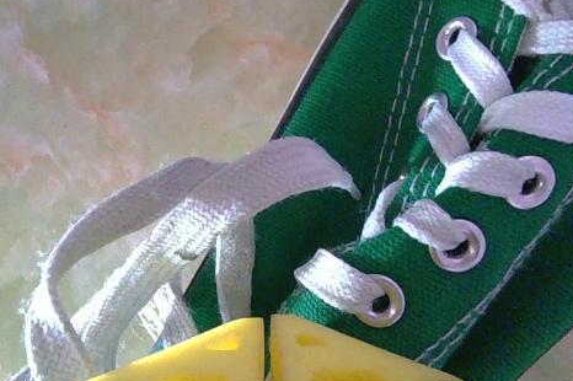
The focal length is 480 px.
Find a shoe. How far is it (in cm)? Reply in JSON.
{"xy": [432, 209], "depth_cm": 8.3}
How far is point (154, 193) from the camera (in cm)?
10.0
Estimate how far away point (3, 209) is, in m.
0.181
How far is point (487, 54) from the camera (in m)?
0.092
